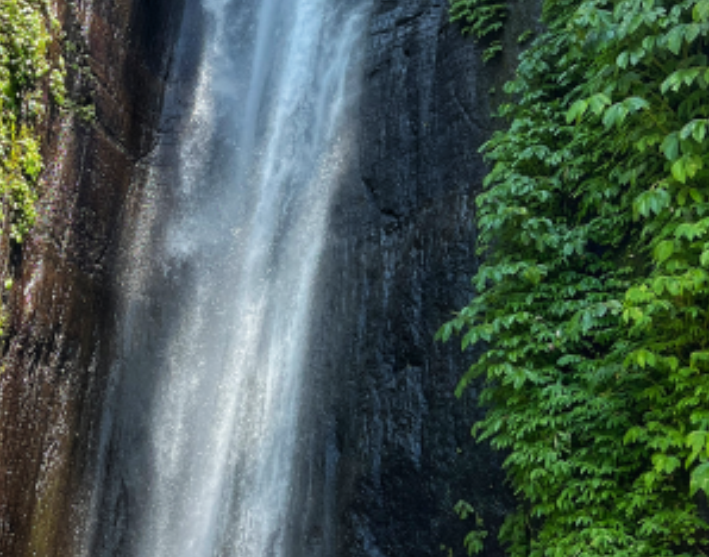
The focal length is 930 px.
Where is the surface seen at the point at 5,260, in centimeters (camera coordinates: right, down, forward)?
(-363, -21, 945)

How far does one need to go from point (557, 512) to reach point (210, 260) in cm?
623

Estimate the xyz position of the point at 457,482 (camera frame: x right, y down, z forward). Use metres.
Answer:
(1.04, 2.06, 9.57)

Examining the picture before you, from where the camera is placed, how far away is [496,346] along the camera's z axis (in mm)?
9271

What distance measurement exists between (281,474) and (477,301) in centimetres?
332

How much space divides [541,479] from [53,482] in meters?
5.03

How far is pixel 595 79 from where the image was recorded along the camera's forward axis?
9130mm

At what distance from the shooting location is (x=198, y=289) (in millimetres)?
12391

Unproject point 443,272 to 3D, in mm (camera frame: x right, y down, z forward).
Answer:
(957, -38, 10825)

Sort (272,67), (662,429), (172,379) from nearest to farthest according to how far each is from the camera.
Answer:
(662,429), (172,379), (272,67)

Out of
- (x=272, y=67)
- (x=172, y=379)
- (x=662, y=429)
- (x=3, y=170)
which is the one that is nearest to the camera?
(x=662, y=429)

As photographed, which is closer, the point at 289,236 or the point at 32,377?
the point at 32,377

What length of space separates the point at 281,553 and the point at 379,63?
261 inches

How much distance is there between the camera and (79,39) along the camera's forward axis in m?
12.0

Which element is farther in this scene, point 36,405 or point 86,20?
point 86,20

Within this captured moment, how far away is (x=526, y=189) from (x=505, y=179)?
30 centimetres

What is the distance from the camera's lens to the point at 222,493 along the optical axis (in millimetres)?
10954

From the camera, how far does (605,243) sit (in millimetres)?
9244

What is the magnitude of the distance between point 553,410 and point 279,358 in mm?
4200

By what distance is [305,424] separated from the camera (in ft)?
36.7

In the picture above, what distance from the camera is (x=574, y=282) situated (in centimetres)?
908

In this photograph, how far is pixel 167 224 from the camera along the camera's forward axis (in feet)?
41.8

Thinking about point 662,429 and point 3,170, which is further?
point 3,170
